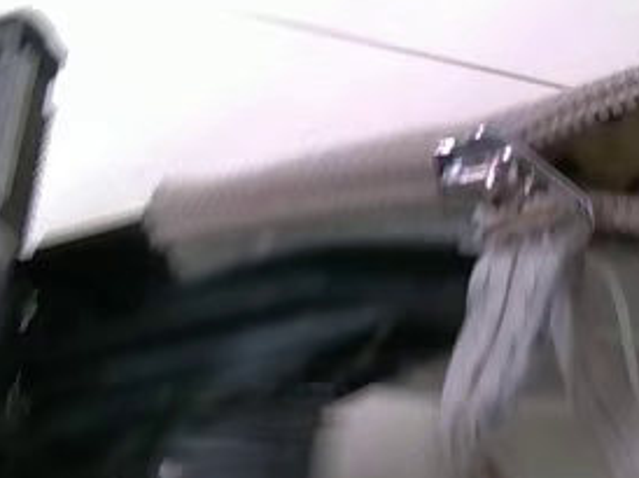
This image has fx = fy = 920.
Point <19, 301> vs point <311, 36>: is the first one farther from the camera? Return a boolean.

False

Point <169, 15> — depth? Round it.

About 42 centimetres

what is distance of point <427, 45> to the camera
Round it.

About 34 centimetres

How far is it from point <169, 15> over to point <243, 66>? Round it.

About 7 centimetres

I'd like to know the distance between point <367, 85> and point <19, 301>. Round it.

About 21 centimetres

If I'm looking through this camera, how far away is point <243, 66>? Round it.

About 37 centimetres

Give me the depth of point <367, 85>. Round it.

About 34 centimetres

